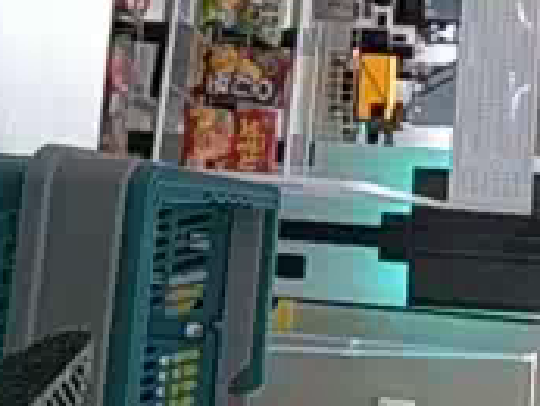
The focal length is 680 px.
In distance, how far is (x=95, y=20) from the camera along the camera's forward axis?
776 mm

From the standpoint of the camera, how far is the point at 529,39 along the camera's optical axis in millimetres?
1538

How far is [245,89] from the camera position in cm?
161.2

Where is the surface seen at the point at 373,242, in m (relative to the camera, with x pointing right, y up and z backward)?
(0.239, -0.089, -1.543)

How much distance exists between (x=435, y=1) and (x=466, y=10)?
231.67 inches

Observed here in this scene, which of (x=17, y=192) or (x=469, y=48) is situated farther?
(x=469, y=48)

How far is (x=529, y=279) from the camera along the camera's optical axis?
153.7 cm

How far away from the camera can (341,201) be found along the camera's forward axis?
7.606 ft

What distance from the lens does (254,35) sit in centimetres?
163.7

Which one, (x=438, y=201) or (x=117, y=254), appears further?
(x=438, y=201)

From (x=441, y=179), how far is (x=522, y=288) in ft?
1.162

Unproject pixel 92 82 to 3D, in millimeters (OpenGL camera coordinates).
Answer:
(-195, 136, -782)

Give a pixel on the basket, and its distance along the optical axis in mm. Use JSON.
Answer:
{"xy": [70, 238], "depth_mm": 330}

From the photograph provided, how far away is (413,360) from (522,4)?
1.255m

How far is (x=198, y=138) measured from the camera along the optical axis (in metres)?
1.555

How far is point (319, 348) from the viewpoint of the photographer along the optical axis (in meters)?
2.074

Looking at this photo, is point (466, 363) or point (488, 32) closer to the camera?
point (488, 32)

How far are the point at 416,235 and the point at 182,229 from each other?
1.003 meters
